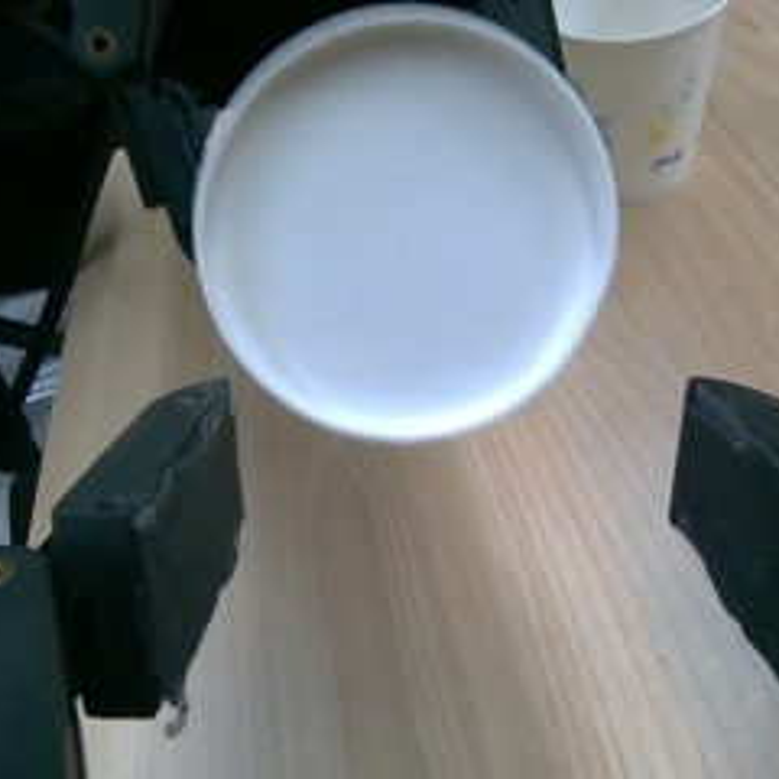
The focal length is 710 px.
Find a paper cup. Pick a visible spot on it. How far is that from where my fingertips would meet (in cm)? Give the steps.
Where the fingertips would meet: pixel (456, 443), depth ≈ 11.2 cm
Paper cup: pixel (404, 209), depth ≈ 12.5 cm
Ahead = object depth − fingertip depth = 12.5 − 11.2 = 1.3 cm
Right of the fingertips ≈ -0.8 cm
Down from the fingertips ≈ -4.0 cm
Total distance = √(ahead² + right² + down²) = √(1.3² + (-0.8)² + (-4.0)²) = 4.3 cm
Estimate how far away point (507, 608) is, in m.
0.214
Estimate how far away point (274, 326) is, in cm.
12.8
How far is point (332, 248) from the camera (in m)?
0.126
